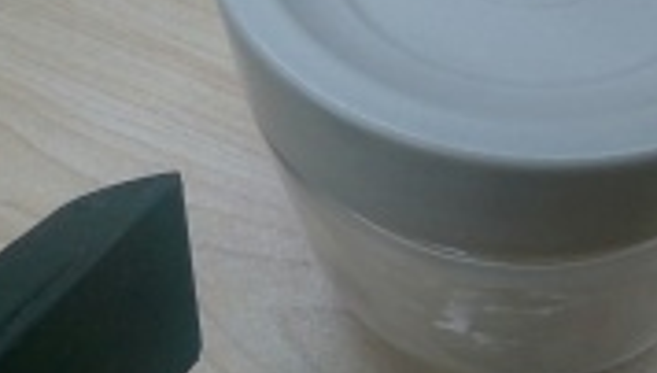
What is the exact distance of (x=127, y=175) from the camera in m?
0.19

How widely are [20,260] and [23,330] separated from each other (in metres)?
0.01

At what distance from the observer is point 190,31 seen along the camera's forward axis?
0.687ft

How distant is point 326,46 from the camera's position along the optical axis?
86 millimetres

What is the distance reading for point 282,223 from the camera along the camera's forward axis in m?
0.18

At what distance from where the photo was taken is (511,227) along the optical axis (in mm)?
83

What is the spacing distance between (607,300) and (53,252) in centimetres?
6.8

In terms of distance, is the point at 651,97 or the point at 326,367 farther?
the point at 326,367

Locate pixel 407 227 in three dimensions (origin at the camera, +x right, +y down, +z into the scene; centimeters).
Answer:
(0.9, 0.5, 9.0)

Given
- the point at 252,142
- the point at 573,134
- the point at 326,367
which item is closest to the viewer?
the point at 573,134

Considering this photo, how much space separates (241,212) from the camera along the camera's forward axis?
0.594ft

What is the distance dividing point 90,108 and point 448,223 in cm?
13.6

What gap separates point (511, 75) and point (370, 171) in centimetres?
1.9

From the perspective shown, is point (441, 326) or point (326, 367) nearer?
point (441, 326)

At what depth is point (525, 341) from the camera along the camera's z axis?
0.12 meters

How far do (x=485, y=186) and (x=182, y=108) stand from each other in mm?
130

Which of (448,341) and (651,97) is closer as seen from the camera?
(651,97)

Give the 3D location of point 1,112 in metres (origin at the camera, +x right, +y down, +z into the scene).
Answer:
(-0.074, -0.018, 0.206)

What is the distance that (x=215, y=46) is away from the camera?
205 mm

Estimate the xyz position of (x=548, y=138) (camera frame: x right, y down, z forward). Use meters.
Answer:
(0.021, -0.005, 0.075)

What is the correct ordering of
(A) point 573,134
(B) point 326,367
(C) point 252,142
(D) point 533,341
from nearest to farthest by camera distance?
(A) point 573,134 → (D) point 533,341 → (B) point 326,367 → (C) point 252,142

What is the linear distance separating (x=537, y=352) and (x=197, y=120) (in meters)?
0.10

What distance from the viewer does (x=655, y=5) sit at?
0.292ft
